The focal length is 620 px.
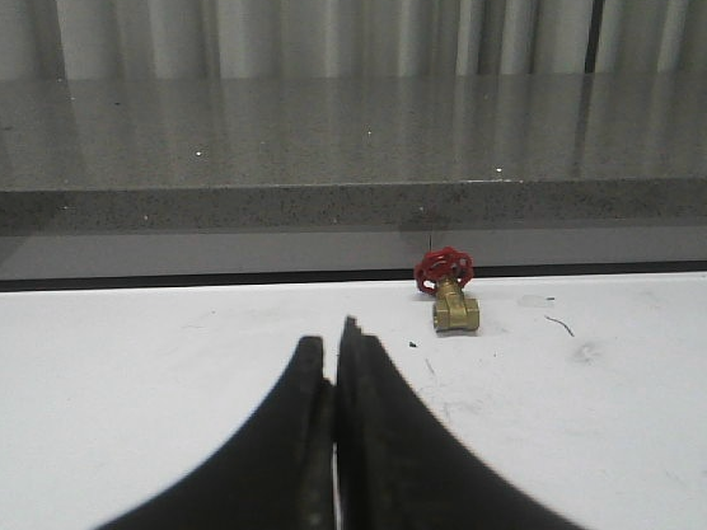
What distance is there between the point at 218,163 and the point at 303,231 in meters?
0.114

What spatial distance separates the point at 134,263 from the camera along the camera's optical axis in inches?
22.52

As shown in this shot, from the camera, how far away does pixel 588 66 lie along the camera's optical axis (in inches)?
44.58

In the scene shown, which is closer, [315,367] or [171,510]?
[171,510]

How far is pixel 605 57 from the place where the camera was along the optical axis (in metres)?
1.121

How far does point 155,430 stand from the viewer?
39.6cm

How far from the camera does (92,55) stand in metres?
0.970

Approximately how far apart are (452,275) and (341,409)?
0.428m

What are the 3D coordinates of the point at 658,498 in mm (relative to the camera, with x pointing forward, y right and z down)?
(348, 164, 126)

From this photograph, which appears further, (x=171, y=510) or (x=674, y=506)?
(x=674, y=506)

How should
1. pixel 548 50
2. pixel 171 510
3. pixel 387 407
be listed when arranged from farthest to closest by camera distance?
pixel 548 50
pixel 387 407
pixel 171 510

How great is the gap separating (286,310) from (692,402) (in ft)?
1.001

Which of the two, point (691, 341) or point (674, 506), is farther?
point (691, 341)

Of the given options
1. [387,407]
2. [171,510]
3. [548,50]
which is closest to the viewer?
[171,510]

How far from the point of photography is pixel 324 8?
0.953m

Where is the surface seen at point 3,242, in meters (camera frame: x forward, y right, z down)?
(0.554, -0.312, -0.021)

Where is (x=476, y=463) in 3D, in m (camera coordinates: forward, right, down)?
(0.078, 0.015, 0.024)

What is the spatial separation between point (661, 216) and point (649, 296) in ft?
0.248

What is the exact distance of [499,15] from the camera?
99.1 cm

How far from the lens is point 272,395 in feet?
0.321

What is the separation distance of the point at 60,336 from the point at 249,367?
16.2 cm

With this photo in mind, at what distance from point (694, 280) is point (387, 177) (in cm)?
29.7

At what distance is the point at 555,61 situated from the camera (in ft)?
3.527
